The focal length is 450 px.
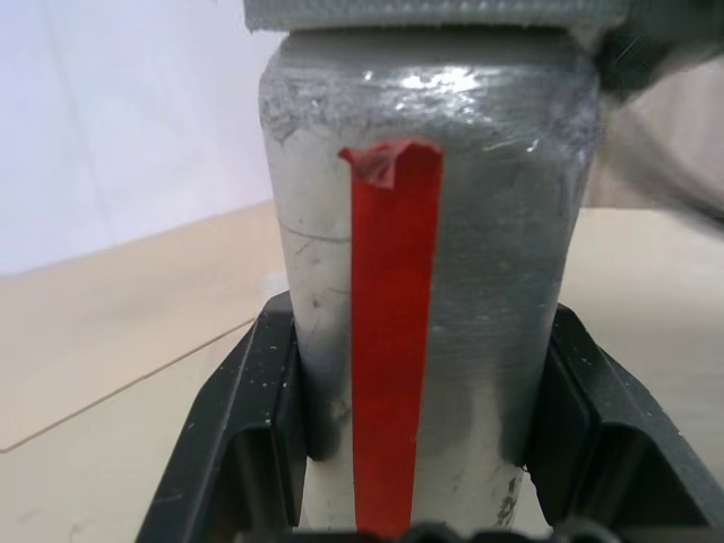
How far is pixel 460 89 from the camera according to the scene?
0.054m

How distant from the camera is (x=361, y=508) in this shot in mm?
75

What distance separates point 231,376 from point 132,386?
0.846 feet

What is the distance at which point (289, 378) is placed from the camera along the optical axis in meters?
0.066

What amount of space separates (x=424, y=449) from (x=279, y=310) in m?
0.033

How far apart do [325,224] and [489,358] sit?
2.9 centimetres

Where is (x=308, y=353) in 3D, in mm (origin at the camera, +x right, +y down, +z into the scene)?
(-8, 12, 69)

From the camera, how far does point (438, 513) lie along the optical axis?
75 mm

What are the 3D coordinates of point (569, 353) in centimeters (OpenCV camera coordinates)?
(3.2, 1.2, 6.8)

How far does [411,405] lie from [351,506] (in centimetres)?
2.8

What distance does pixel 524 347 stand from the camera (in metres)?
0.064

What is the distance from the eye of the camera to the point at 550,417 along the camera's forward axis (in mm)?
69

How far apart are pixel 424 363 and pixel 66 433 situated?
0.263 m

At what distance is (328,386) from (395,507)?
0.025m

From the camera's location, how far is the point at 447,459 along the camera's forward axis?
0.070 m

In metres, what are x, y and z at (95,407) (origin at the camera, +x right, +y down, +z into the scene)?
(-0.160, 0.081, 0.265)

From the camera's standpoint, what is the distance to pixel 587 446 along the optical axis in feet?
0.200

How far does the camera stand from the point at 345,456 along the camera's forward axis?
0.243 ft
